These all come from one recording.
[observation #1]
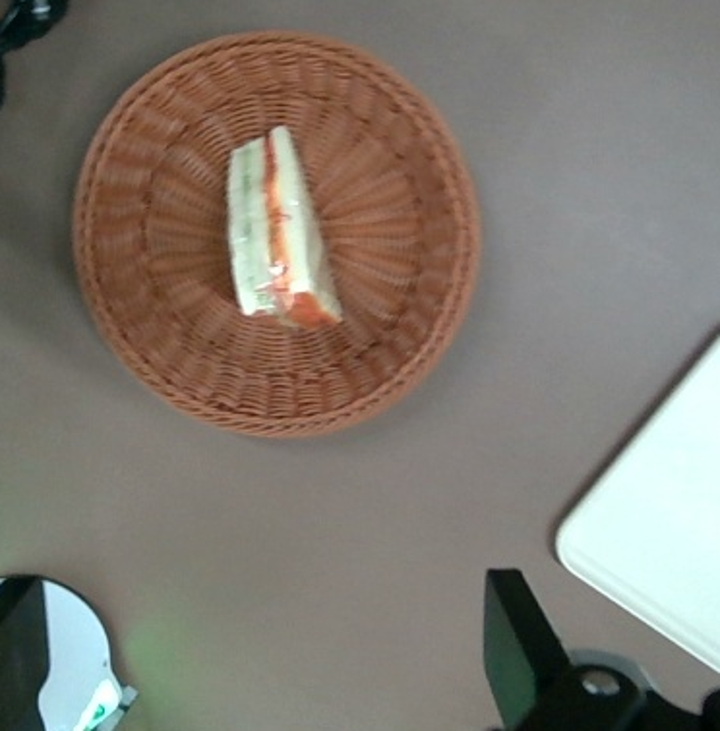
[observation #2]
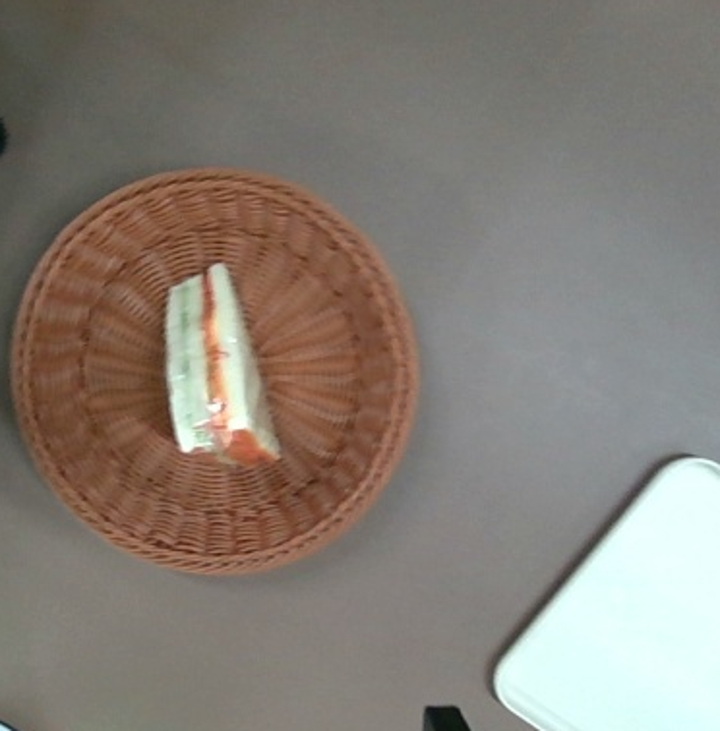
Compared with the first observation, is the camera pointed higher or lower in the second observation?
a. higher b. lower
a
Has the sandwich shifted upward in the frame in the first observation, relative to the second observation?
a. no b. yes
b
